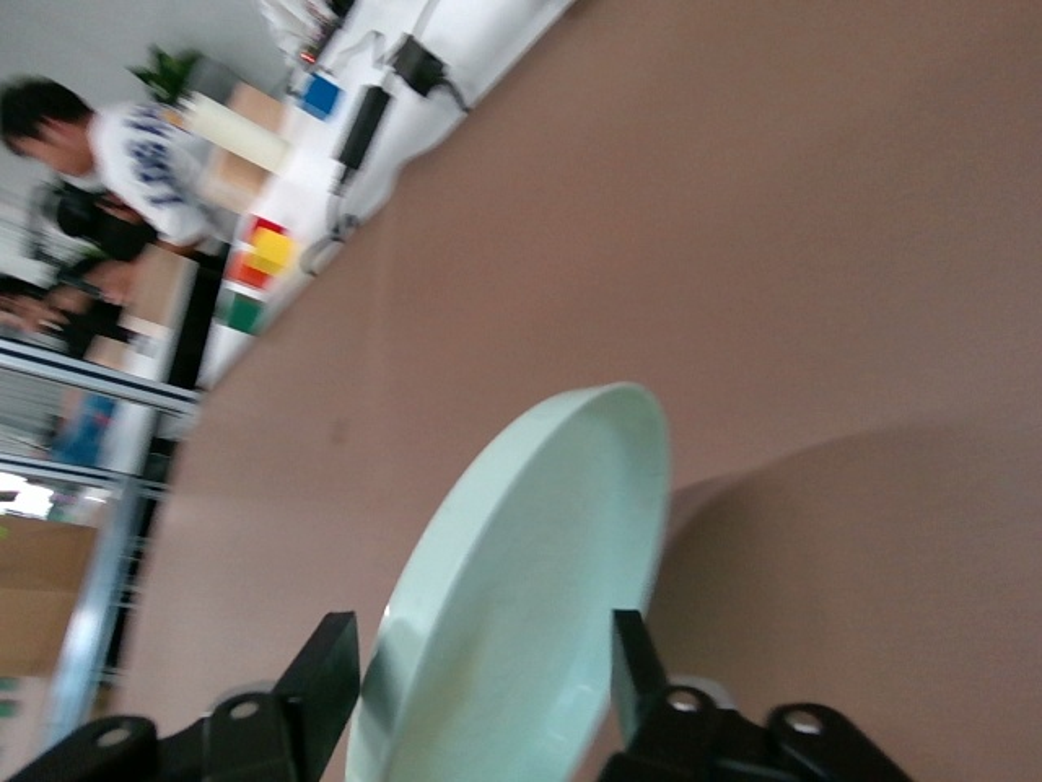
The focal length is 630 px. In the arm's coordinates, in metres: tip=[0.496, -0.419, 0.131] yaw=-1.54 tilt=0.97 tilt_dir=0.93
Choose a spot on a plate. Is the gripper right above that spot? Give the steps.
Plate: pixel (485, 683)
Where the gripper would land: (486, 636)
Offset right in the picture: about -0.032 m
Offset up in the picture: about -0.010 m
Picture right, in the arm's axes = (cos(yaw), sin(yaw)) = (cos(-1.54), sin(-1.54)) = (0.031, -1.000)
Picture up, in the arm's axes = (-sin(yaw), cos(yaw)) = (1.000, 0.031)
Move = offset right * picture right + offset up * picture up = -0.032 * (0.031, -1.000) + (-0.010) * (1.000, 0.031) = (-0.011, 0.032) m
New position = tip + move = (0.496, -0.419) + (-0.011, 0.032) = (0.485, -0.387) m
Distance to move = sqrt((-0.011)^2 + 0.032^2) = 0.034 m
Lined up (within 0.02 m)? 0.034 >= 0.02, so no
